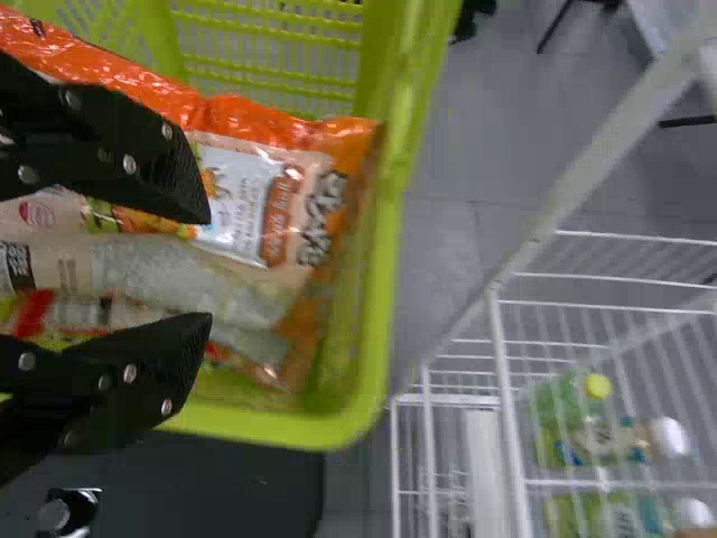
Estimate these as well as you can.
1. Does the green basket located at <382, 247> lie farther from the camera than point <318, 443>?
Yes.
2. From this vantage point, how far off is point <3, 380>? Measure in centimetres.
10.1 cm.
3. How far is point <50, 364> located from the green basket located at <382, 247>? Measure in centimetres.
16.2 cm.
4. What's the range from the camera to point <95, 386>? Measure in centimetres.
11.9 cm.
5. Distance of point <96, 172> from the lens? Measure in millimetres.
126 mm.
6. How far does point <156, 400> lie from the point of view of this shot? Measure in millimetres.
138 mm.
